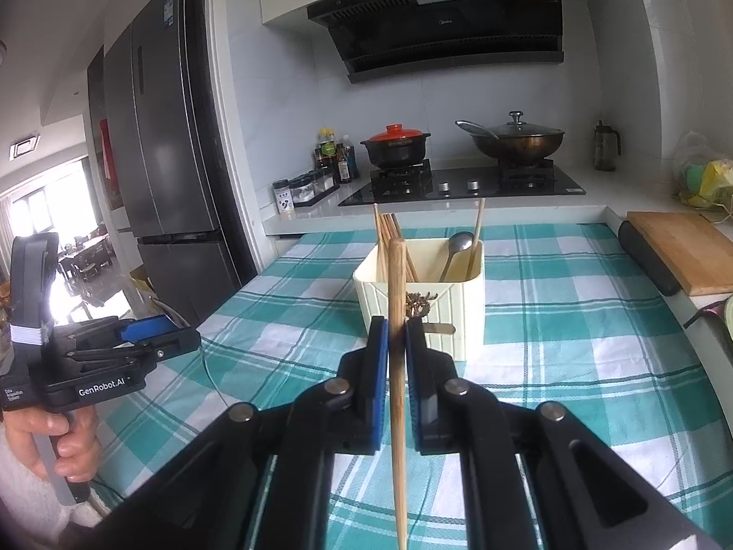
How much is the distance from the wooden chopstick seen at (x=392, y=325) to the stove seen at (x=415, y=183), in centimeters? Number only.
95.5

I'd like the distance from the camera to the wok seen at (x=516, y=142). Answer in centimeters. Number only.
83.7

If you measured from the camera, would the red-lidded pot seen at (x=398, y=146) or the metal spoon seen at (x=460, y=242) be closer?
metal spoon

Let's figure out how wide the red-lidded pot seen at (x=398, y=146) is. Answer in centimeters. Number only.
20.6

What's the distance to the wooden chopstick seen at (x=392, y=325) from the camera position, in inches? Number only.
4.7

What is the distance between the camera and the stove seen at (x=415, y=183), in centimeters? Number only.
104.4

